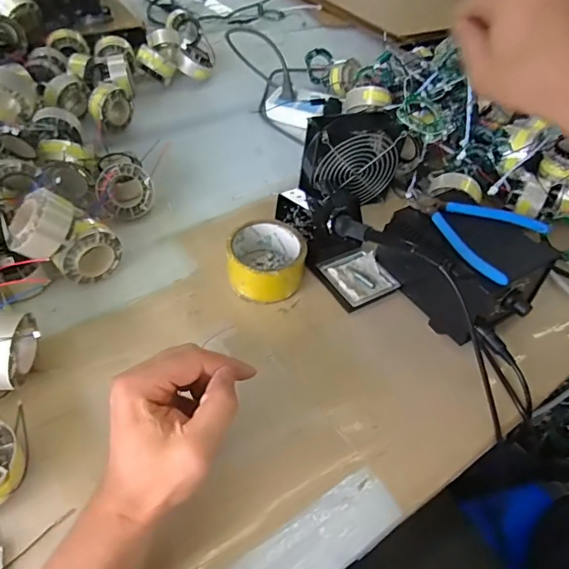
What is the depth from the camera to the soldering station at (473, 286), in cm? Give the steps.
Edge pixels: (384, 229), (530, 307)
Actual size parallel to the image plane ≈ 18.0 cm
Size in pixels = √((530 − 384)² + (307 − 229)²) = 166 px
Focal length ≈ 450 px
Distance = focal length × actual size / size in pixels = 450 × 18.0 / 166 = 48.8 cm
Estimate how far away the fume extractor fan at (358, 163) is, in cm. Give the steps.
Edge pixels: (302, 158), (399, 158)
Actual size parallel to the image plane ≈ 12.6 cm
Size in pixels = 399 − 302 = 97 px
Distance = focal length × actual size / size in pixels = 450 × 12.6 / 97 = 58.5 cm
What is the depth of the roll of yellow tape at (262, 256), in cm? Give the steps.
Edge pixels: (265, 220), (265, 303)
Actual size parallel to the image plane ≈ 9.4 cm
Size in pixels = 303 − 220 = 83 px
Distance = focal length × actual size / size in pixels = 450 × 9.4 / 83 = 51.0 cm
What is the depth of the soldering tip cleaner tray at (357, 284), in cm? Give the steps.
Edge pixels: (315, 267), (400, 287)
Actual size parallel to the image plane ≈ 9.9 cm
Size in pixels = √((400 − 315)² + (287 − 267)²) = 87 px
Distance = focal length × actual size / size in pixels = 450 × 9.9 / 87 = 51.2 cm
